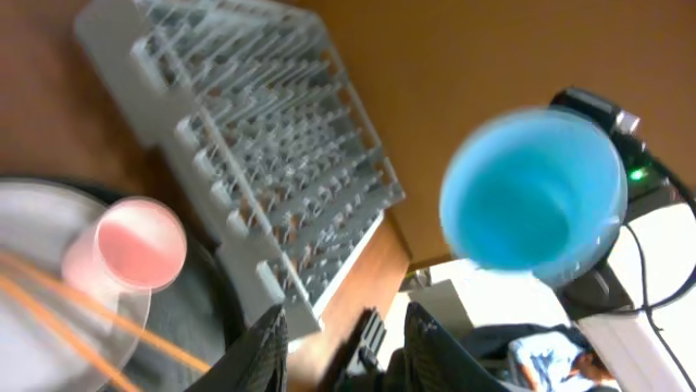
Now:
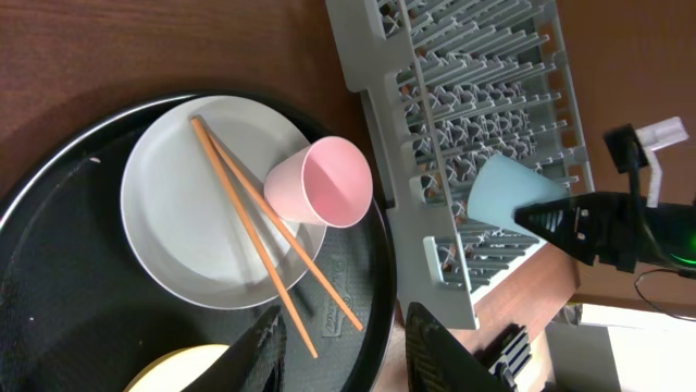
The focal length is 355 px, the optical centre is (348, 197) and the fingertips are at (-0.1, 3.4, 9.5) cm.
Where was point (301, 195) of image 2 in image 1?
[105, 270]
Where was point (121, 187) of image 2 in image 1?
out of view
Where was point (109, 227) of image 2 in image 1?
out of view
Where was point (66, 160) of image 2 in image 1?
out of view
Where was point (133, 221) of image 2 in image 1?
out of view
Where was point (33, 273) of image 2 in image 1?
out of view
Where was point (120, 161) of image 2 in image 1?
out of view
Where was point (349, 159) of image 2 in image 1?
[151, 219]
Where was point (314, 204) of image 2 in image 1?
[124, 273]
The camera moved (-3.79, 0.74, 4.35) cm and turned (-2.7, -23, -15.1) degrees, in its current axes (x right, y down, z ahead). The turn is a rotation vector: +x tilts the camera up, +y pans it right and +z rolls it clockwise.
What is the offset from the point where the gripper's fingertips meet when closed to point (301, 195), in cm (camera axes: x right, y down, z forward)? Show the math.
Same point in image 1: (105, 270)
Lens distortion: small, but the point shifts too little to triangulate reliably
Depth: about 27.4 cm
Right of the camera = (x - centre x) * depth / focal length = (301 - 348) * 27.4 / 355 = -3.6 cm
Down from the camera = (y - centre y) * depth / focal length = (195 - 197) * 27.4 / 355 = -0.2 cm
From the fingertips = (right, down, depth) - fingertips = (-3.6, -0.2, 27.4) - (-0.1, 3.4, 9.5) = (-3.5, -3.6, 17.9) cm
Between the fingers? no
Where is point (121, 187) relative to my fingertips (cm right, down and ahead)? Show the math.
Same point in image 1: out of view, so can't triangulate
Depth: about 25.4 cm
Right of the camera: about -16.5 cm
Down from the camera: about -0.7 cm
From the fingertips = (right, down, depth) - fingertips = (-16.5, -0.7, 25.4) - (-0.1, 3.4, 9.5) = (-16.4, -4.1, 15.9) cm
Between the fingers? no
